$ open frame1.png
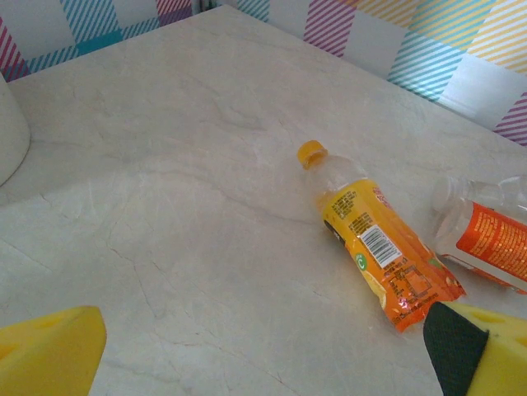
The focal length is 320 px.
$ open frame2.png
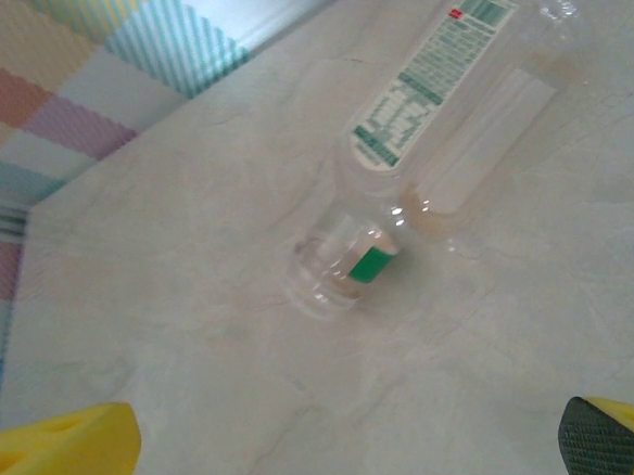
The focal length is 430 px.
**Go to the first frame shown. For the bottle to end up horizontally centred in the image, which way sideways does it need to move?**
left

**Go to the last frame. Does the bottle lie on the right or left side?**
right

